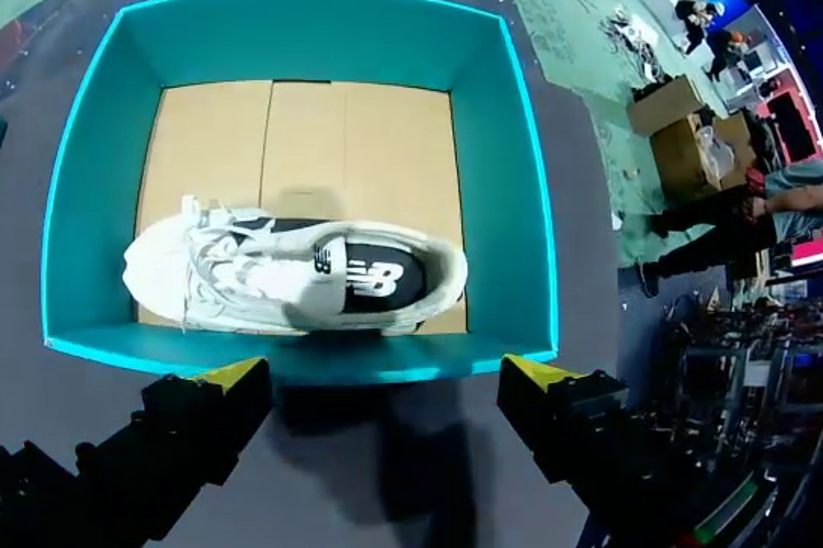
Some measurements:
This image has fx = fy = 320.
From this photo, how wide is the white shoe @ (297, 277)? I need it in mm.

78 millimeters.

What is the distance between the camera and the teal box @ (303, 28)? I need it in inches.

9.5 inches.

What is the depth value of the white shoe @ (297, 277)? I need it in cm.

21.0 centimeters.

